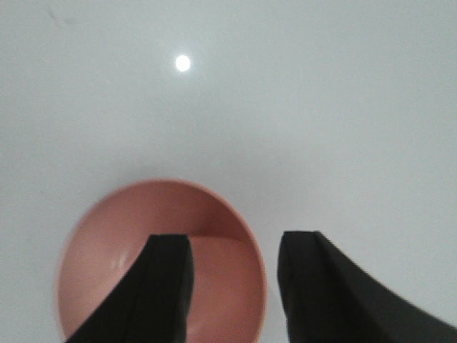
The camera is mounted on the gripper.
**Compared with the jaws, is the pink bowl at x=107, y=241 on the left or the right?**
left

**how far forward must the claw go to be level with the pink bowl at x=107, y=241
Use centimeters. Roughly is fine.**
12

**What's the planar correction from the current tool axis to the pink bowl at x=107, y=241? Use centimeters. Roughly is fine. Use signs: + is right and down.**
[-9, 7]

